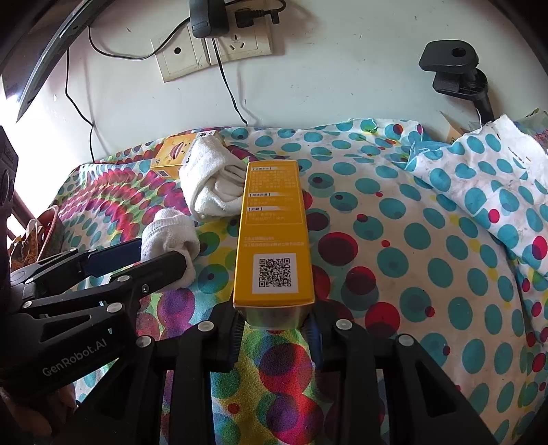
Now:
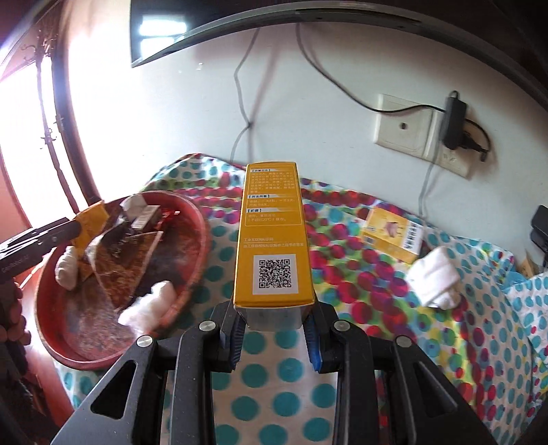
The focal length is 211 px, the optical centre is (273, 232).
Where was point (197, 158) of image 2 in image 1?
[77, 170]
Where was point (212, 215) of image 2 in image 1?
[74, 211]
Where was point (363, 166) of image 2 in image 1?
[169, 108]
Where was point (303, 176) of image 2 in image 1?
[138, 144]
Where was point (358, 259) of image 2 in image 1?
[152, 197]
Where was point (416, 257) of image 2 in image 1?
hidden
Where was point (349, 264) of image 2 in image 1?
[141, 205]
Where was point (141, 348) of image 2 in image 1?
on the gripper
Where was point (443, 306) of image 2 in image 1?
[210, 211]
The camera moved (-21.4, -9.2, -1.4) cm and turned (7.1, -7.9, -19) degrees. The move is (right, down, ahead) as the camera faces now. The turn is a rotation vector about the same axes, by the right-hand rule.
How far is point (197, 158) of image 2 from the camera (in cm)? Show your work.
Same point in image 1: (77, 170)
Lens distortion: too large to triangulate
Depth ≈ 47.2 cm
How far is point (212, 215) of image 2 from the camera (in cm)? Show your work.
Same point in image 1: (74, 211)
Lens distortion: too large to triangulate
Depth ≈ 34.0 cm
